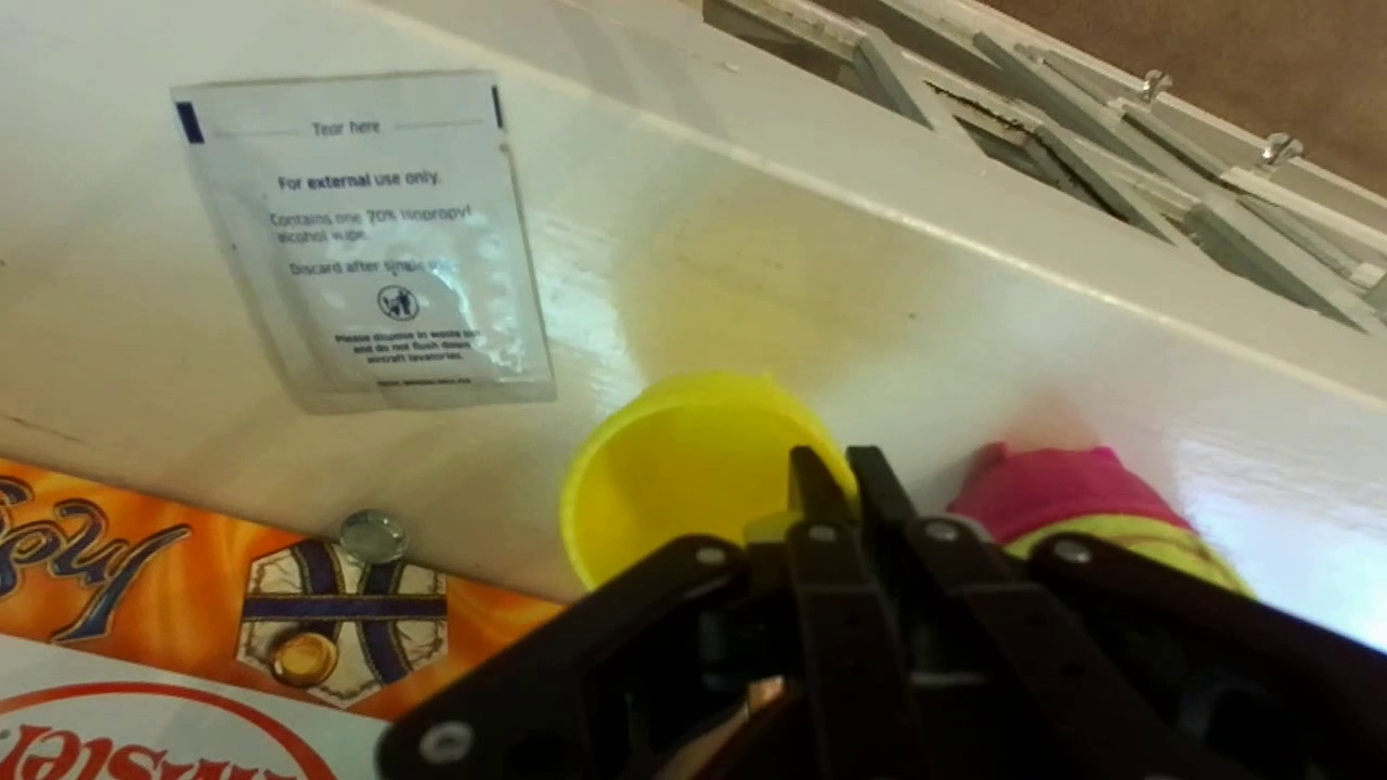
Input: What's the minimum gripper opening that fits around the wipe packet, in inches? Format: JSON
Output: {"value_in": 2.6}
